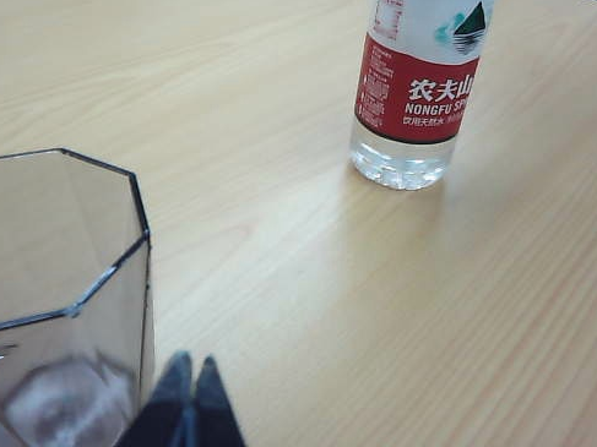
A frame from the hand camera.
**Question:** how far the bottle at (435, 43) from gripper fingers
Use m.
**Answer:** I estimate 0.242 m.

